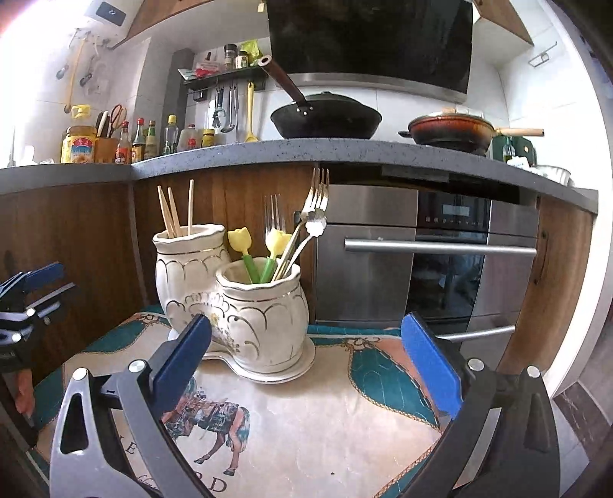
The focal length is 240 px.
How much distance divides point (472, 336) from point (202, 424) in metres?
0.56

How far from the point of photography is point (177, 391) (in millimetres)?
68

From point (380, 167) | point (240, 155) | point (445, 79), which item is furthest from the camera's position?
point (445, 79)

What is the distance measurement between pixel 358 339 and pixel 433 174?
0.44 m

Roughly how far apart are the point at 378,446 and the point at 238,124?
1121 millimetres

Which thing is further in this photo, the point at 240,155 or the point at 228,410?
the point at 240,155

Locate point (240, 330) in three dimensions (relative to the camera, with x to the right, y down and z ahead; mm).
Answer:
(-53, 66, 186)

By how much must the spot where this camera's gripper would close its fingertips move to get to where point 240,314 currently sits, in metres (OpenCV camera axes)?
(-0.054, 0.016, 0.056)

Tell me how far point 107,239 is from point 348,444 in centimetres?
59.0

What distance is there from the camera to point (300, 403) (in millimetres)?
190

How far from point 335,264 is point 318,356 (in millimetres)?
232

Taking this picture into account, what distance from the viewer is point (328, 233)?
0.45m

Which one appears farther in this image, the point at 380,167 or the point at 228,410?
the point at 380,167

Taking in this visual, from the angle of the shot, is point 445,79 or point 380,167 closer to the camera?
point 380,167

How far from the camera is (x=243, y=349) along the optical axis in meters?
0.19

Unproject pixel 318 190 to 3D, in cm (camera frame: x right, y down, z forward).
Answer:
(1.6, -6.7, 25.2)

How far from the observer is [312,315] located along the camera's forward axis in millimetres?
498

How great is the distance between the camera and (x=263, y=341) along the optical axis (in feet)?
0.61

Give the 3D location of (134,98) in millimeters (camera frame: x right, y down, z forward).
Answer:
(-731, -663, 657)

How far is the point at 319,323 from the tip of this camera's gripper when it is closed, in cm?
39.1

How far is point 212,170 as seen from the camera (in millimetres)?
444

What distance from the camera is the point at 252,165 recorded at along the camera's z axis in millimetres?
431

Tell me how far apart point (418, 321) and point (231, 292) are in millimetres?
144

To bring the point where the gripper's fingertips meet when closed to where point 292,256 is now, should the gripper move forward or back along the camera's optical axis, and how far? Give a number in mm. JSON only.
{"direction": "forward", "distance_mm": 109}

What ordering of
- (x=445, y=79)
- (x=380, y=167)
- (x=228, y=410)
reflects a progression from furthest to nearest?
(x=445, y=79)
(x=380, y=167)
(x=228, y=410)

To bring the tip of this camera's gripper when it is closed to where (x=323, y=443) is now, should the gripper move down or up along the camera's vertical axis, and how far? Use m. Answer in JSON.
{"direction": "down", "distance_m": 0.118}

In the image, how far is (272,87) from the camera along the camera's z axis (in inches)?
34.59
